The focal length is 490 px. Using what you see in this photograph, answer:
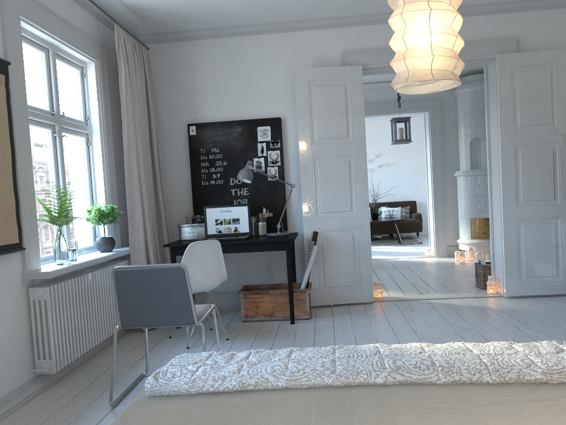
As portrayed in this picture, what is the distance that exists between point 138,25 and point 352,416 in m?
4.42

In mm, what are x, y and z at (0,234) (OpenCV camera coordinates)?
(-1596, 73, 2772)

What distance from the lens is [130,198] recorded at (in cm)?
421

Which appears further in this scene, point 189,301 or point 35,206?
point 35,206

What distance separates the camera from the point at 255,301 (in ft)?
14.6

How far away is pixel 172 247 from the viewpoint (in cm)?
435

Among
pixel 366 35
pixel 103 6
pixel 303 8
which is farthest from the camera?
pixel 366 35

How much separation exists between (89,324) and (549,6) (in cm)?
492

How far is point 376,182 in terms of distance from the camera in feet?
38.7

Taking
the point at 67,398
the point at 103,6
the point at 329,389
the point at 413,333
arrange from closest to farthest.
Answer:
the point at 329,389 → the point at 67,398 → the point at 413,333 → the point at 103,6

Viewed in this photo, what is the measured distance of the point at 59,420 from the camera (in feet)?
8.59

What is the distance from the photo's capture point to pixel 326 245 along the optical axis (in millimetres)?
4830

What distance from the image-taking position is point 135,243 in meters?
4.28

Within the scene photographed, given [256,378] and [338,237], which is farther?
[338,237]

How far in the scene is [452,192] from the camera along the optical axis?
7800mm

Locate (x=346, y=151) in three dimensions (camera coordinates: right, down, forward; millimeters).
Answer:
(620, -681, 4803)

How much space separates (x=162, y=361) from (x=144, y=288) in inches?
40.8

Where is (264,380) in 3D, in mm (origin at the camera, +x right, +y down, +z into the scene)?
(-54, 467, 1440)

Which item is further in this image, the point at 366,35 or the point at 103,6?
the point at 366,35

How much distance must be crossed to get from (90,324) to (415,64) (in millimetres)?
2812

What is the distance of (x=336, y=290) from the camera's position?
4.86 m

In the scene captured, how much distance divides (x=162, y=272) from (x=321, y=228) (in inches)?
94.8

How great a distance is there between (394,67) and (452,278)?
424 cm
